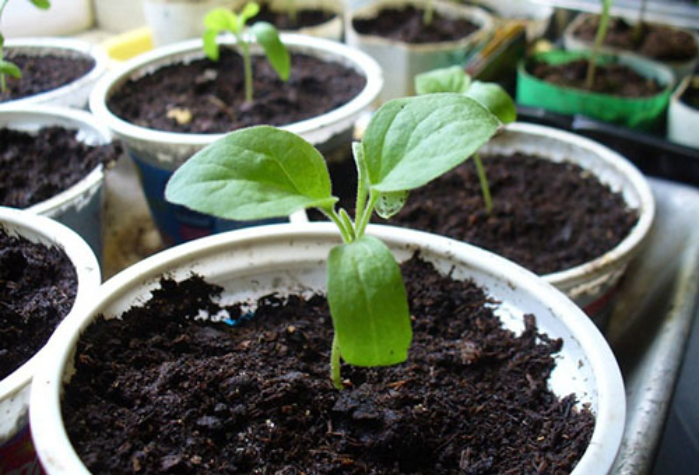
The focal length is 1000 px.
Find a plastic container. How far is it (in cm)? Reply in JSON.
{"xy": [185, 145], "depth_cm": 28.5}
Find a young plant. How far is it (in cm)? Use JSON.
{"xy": [380, 189], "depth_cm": 20.2}
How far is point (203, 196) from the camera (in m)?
0.196
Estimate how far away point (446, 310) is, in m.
0.243
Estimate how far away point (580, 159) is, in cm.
32.7
